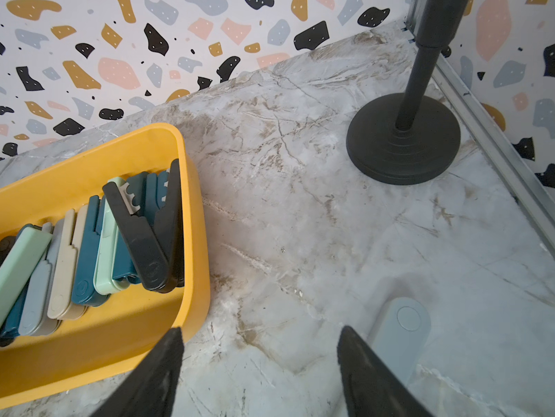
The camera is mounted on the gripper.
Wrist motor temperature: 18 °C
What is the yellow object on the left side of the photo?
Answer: It is an open plastic bin or tray holding several slim items.
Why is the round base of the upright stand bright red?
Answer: It is not red; it is dark grey or black.
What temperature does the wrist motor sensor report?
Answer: 18 °C.
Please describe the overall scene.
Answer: A yellow bin filled with slim, rounded items in various colours rests on a marble-patterned surface, and a dark stand with a round base is at the upper right. A single pale item lies on the surface near the dark gripper fingers at the bottom. The background has a terrazzo-style pattern of coloured chips on white.
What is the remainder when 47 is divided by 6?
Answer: The remainder is 5.
Guess how far the black stand at <401, 145> is from the lens. Use millimeters.
Answer: About 263 millimeters from the camera.
